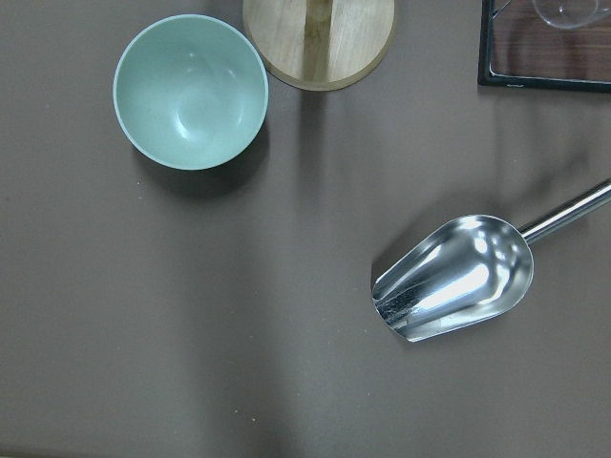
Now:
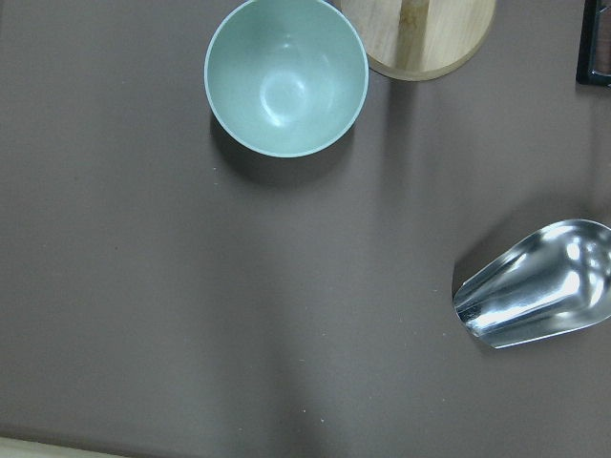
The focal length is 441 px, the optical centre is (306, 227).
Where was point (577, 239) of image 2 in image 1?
[481, 234]
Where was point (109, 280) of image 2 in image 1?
[42, 294]
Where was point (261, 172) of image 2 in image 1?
[182, 184]
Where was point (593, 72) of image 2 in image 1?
[492, 73]
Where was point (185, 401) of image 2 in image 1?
[120, 408]
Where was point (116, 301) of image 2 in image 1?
[50, 314]
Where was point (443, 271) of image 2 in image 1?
[361, 270]
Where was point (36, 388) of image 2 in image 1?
out of view
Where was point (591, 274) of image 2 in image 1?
[498, 266]
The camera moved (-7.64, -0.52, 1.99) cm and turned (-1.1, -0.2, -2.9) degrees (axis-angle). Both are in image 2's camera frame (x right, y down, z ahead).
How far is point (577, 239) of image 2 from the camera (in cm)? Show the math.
In image 1: (481, 234)
Lens distortion: small
With the camera's turn undone = (481, 234) rotated by (1.1, 0.2, 2.9) degrees = (482, 234)
Shift in x = 482 - 577 = -95 px
Pixels from centre = 482 - 306 = 176 px
Depth = (focal length × move right - pixels from centre × move ahead) / shift = (441 × (-7.64) - 176 × 1.99) / (-95) = (-3369.24 - 350.24) / (-95) = -3719.48 / (-95) = 39.2 cm
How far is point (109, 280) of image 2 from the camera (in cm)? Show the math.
In image 1: (42, 294)
Lens distortion: small
With the camera's turn undone = (42, 294) rotated by (1.1, 0.2, 2.9) degrees = (42, 272)
Shift in x = 42 - 109 = -67 px
Pixels from centre = 42 - 306 = -264 px
Depth = (focal length × move right - pixels from centre × move ahead) / shift = (441 × (-7.64) - (-264) × 1.99) / (-67) = (-3369.24 - (-525.36)) / (-67) = -2843.88 / (-67) = 42.4 cm
